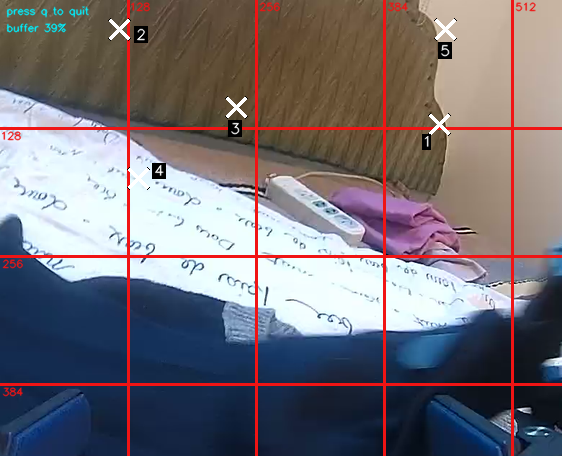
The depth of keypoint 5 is 6.0 ft.
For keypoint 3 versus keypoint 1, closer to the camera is keypoint 3.
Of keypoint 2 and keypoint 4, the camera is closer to keypoint 4.
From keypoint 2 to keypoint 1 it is 4.5 ft.
